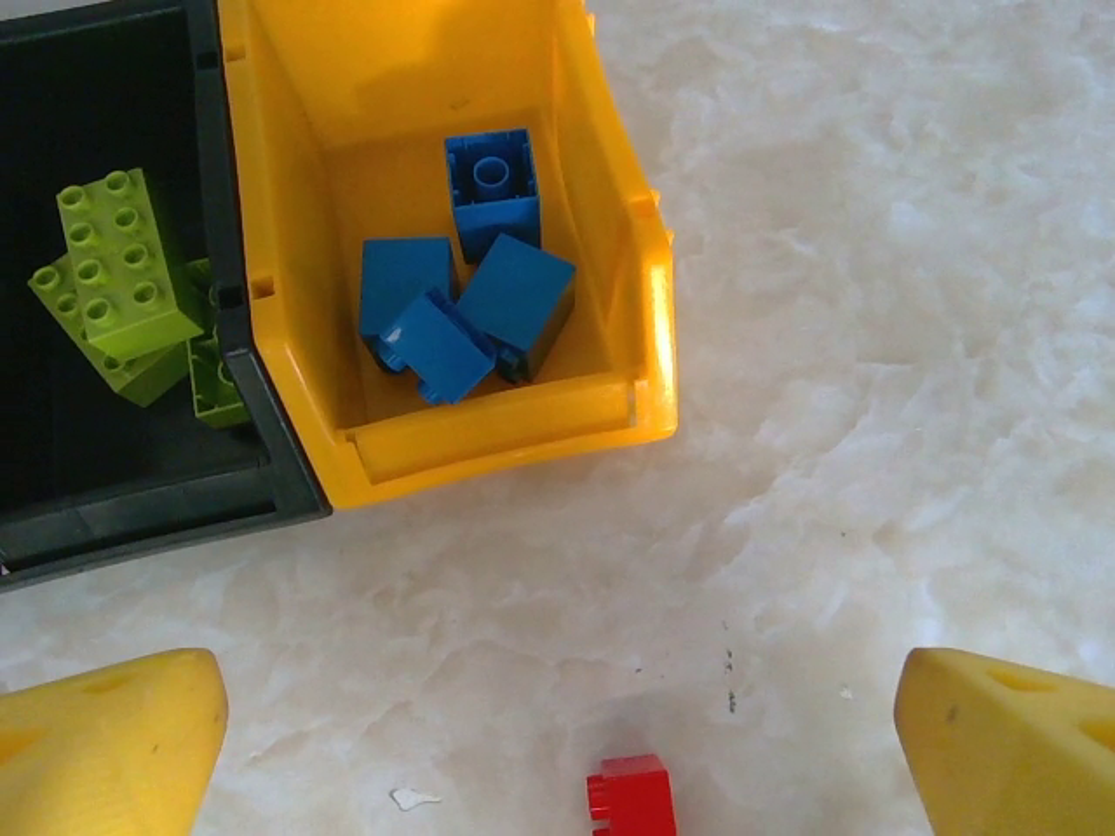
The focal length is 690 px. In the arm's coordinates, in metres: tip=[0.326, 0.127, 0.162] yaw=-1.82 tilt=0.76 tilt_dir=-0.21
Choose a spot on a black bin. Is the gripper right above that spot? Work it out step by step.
Black bin: pixel (114, 86)
Going straight down, the gripper lands at: (578, 661)
Error right in the image ≈ -0.166 m
Error up in the image ≈ 0.201 m
Image right, in the arm's axes = (cos(yaw), sin(yaw)) = (cos(-1.82), sin(-1.82)) = (-0.247, -0.969)
Image up, in the arm's axes = (-sin(yaw), cos(yaw)) = (0.969, -0.247)
Move = error right × image right + error up × image up = -0.166 × (-0.247, -0.969) + 0.201 × (0.969, -0.247) = (0.236, 0.111) m
New position = tip + move = (0.326, 0.127) + (0.236, 0.111) = (0.562, 0.238) m
Length of the move = √(0.236² + 0.111²) = 0.261 m
Lined up (within 0.02 m)? 0.261 ≥ 0.02, so no
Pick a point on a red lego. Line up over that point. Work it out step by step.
Red lego: pixel (629, 793)
Going straight down, the gripper lands at: (578, 661)
Error right in the image ≈ 0.016 m
Error up in the image ≈ -0.037 m
Image right, in the arm's axes = (cos(yaw), sin(yaw)) = (cos(-1.82), sin(-1.82)) = (-0.247, -0.969)
Image up, in the arm's axes = (-sin(yaw), cos(yaw)) = (0.969, -0.247)
Move = error right × image right + error up × image up = 0.016 × (-0.247, -0.969) + (-0.037) × (0.969, -0.247) = (-0.040, -0.006) m
New position = tip + move = (0.326, 0.127) + (-0.040, -0.006) = (0.286, 0.121) m
Length of the move = √((-0.040)² + (-0.006)²) = 0.040 m
Already lined up (within 0.02 m)? 0.040 ≥ 0.02, so no
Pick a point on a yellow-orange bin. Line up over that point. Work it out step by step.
Yellow-orange bin: pixel (351, 91)
Going straight down, the gripper lands at: (578, 661)
Error right in the image ≈ -0.087 m
Error up in the image ≈ 0.218 m
Image right, in the arm's axes = (cos(yaw), sin(yaw)) = (cos(-1.82), sin(-1.82)) = (-0.247, -0.969)
Image up, in the arm's axes = (-sin(yaw), cos(yaw)) = (0.969, -0.247)
Move = error right × image right + error up × image up = -0.087 × (-0.247, -0.969) + 0.218 × (0.969, -0.247) = (0.233, 0.030) m
New position = tip + move = (0.326, 0.127) + (0.233, 0.030) = (0.559, 0.157) m
Length of the move = √(0.233² + 0.030²) = 0.235 m
Already lined up (within 0.02 m)? 0.235 ≥ 0.02, so no
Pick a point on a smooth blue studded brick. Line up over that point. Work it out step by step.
Smooth blue studded brick: pixel (493, 182)
Going straight down, the gripper lands at: (578, 661)
Error right in the image ≈ -0.028 m
Error up in the image ≈ 0.174 m
Image right, in the arm's axes = (cos(yaw), sin(yaw)) = (cos(-1.82), sin(-1.82)) = (-0.247, -0.969)
Image up, in the arm's axes = (-sin(yaw), cos(yaw)) = (0.969, -0.247)
Move = error right × image right + error up × image up = -0.028 × (-0.247, -0.969) + 0.174 × (0.969, -0.247) = (0.176, -0.016) m
New position = tip + move = (0.326, 0.127) + (0.176, -0.016) = (0.502, 0.111) m
Length of the move = √(0.176² + (-0.016)²) = 0.177 m
Already lined up (within 0.02 m)? 0.177 ≥ 0.02, so no
